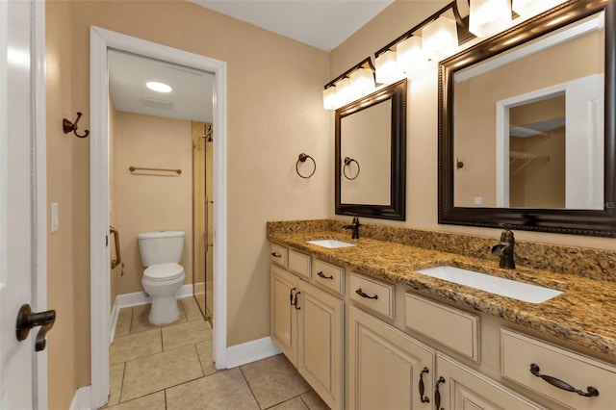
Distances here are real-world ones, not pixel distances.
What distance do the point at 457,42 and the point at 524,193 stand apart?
810 mm

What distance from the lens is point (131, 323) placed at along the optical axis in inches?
100

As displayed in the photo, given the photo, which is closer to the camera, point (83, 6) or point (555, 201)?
point (555, 201)

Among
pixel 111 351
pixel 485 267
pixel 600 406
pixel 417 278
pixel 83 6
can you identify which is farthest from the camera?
pixel 111 351

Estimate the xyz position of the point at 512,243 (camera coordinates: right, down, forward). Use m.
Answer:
(0.81, 0.15, 1.07)

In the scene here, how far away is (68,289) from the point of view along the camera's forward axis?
1340 millimetres

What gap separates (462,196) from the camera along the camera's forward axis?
138 centimetres

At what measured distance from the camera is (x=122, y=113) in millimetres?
2984

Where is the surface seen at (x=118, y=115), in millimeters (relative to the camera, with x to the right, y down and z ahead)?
(-2090, -984, 2977)

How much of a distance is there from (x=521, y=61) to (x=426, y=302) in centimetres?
110

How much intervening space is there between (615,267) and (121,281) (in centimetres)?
373

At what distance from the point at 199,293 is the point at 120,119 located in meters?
2.14

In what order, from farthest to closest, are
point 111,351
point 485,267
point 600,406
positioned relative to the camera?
point 111,351
point 485,267
point 600,406

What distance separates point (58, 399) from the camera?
116cm

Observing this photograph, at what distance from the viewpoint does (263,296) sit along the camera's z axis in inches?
80.4

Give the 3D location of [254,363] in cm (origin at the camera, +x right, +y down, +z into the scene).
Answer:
(-38, 114, 194)

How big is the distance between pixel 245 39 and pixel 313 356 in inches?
84.1

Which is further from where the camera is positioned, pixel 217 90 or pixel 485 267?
pixel 217 90

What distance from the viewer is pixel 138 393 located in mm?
1621

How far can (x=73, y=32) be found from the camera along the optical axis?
145cm

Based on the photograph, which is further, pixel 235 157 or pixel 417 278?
pixel 235 157

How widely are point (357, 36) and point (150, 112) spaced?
2376 millimetres

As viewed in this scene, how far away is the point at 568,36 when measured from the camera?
1.03m
